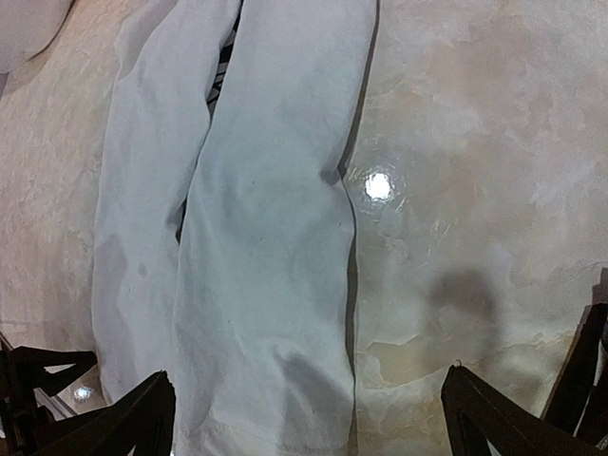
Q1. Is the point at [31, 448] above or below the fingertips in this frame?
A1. Below.

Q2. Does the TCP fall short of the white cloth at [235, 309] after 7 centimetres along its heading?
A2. Yes.

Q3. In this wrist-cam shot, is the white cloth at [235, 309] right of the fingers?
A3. No.

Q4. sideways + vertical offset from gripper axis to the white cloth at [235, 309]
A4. 4.6 centimetres left, then 4.4 centimetres down.

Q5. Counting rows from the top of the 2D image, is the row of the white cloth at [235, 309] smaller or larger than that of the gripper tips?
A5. Smaller.

